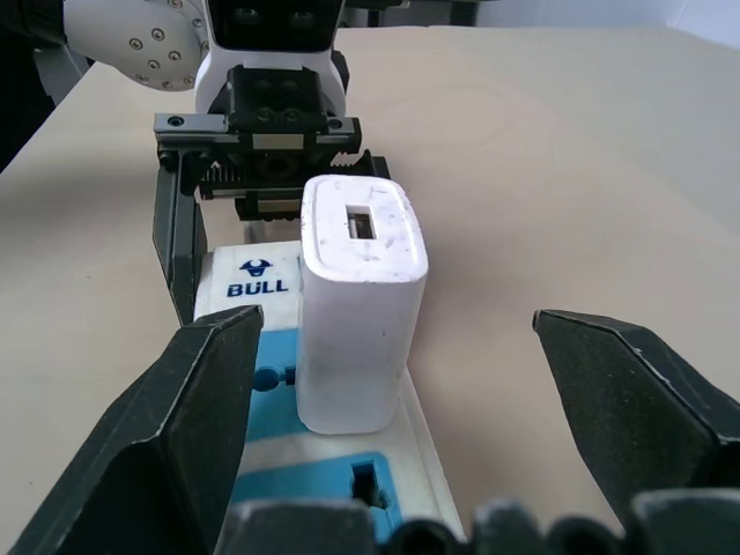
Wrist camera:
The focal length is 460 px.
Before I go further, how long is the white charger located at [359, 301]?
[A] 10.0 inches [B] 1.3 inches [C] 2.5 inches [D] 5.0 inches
[C]
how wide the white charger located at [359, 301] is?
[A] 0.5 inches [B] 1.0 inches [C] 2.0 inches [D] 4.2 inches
[B]
